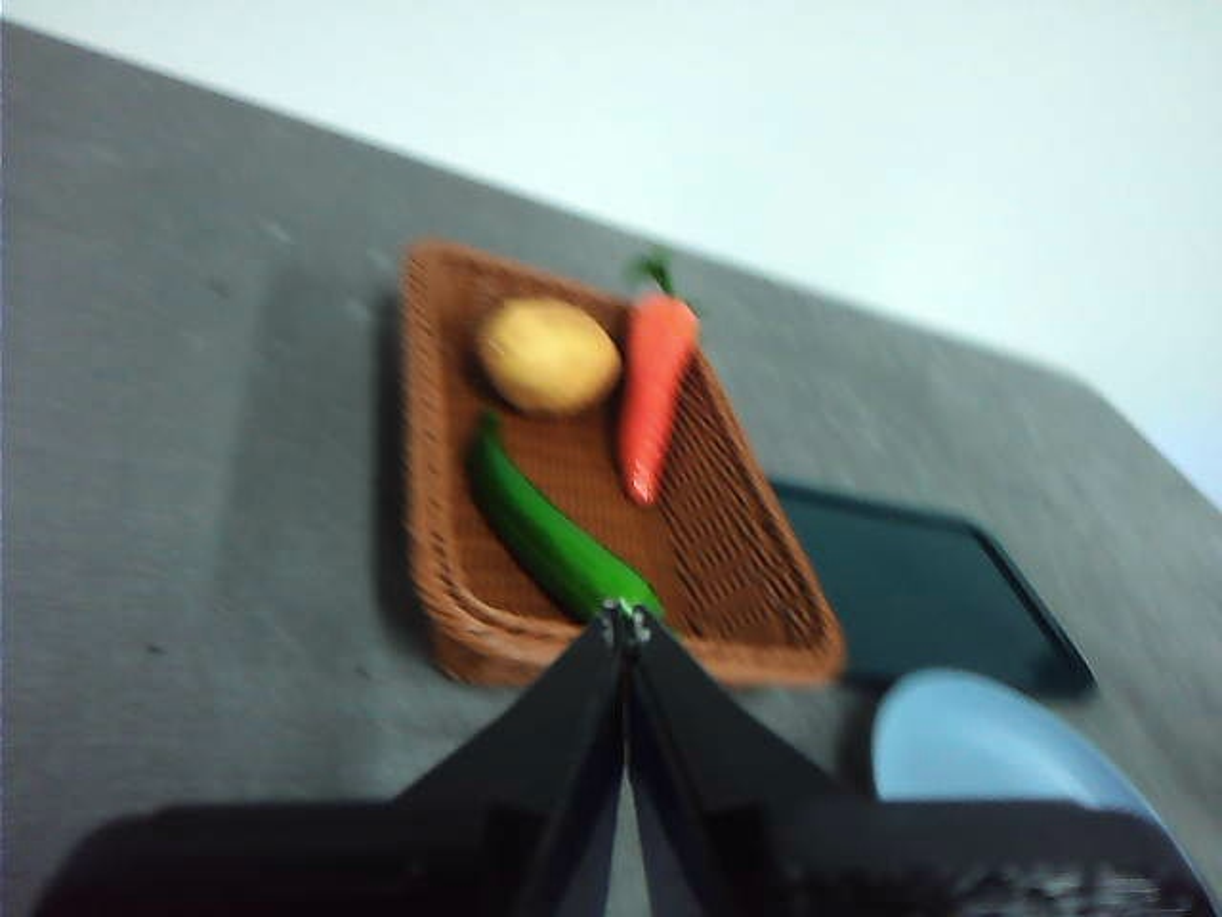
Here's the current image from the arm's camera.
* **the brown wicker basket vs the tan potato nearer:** brown wicker basket
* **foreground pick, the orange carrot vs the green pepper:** green pepper
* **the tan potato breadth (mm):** 77
